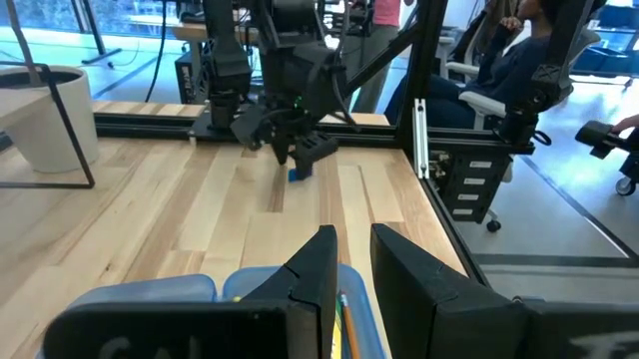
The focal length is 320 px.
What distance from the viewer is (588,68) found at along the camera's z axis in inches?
151.08

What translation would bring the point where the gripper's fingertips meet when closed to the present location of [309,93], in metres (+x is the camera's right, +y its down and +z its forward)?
(-0.026, -0.123, 0.266)

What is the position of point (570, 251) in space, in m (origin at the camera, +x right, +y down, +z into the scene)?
(1.333, 0.371, 1.721)

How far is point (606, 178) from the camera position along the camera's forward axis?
97.25 inches

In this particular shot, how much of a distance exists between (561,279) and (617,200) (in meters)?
1.142

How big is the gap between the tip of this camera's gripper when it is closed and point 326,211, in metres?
0.375

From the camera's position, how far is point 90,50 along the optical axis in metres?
3.870

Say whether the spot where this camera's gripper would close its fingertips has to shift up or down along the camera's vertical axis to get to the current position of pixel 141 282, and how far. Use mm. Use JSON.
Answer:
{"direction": "down", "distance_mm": 83}

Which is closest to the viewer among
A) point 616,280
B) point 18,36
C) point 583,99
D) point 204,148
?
point 18,36

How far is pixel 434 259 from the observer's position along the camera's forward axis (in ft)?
0.255

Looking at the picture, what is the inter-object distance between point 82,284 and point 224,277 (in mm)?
150

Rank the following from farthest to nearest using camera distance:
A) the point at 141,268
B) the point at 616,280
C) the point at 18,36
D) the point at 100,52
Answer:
the point at 100,52 > the point at 616,280 > the point at 18,36 > the point at 141,268

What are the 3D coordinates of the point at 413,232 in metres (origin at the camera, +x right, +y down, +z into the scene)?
(0.128, 0.070, 0.455)

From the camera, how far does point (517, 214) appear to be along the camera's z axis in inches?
78.02

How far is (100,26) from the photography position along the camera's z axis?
3787mm

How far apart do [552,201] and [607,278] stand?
0.668 m

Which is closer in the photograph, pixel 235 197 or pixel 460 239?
pixel 460 239

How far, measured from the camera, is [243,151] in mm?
620

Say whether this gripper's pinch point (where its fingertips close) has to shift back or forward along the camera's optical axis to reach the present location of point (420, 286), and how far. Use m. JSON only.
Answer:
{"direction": "back", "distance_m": 0.045}

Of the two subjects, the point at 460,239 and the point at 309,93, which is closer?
the point at 309,93

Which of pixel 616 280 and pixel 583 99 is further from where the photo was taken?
pixel 583 99

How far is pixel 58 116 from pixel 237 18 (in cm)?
30.9

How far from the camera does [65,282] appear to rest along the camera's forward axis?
1.136 feet

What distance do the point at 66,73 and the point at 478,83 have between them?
5.732ft

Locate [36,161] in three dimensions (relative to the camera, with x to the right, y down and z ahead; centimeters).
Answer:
(-44.5, -3.4, 49.7)

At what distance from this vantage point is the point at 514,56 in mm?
1507

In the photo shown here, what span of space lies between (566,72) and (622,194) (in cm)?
235.5
